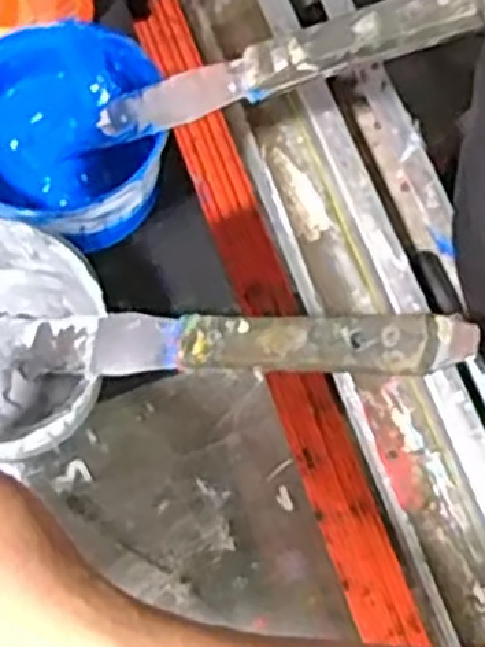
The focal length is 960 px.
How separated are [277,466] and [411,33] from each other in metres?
0.219

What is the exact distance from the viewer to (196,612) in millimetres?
464

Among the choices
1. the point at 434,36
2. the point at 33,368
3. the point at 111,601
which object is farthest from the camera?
the point at 33,368

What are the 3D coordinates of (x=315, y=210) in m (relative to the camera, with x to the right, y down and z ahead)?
(0.041, -0.063, 0.540)

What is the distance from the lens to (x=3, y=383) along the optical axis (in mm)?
481

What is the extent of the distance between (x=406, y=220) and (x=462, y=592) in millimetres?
199

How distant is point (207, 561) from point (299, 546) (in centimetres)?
4.6

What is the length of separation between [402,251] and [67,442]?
0.199m

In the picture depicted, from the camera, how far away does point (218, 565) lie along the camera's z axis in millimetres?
473

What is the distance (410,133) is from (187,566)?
255 mm

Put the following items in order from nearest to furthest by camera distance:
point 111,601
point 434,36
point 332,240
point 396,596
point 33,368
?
point 111,601 < point 434,36 < point 33,368 < point 332,240 < point 396,596

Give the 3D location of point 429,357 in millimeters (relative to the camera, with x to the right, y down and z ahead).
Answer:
(65, 12, 342)

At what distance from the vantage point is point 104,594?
10.78 inches

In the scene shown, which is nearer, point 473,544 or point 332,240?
point 473,544

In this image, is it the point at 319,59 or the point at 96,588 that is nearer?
the point at 96,588

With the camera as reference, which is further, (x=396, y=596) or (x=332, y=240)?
(x=396, y=596)

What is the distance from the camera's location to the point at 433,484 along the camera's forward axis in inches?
19.01

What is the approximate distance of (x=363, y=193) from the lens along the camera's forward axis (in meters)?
0.512

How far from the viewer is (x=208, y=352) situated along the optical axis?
15.47 inches

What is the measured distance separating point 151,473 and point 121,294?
0.330 ft

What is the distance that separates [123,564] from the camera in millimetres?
472

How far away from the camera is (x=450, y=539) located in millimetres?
476

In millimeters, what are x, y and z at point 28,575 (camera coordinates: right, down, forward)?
(-60, 70, 267)
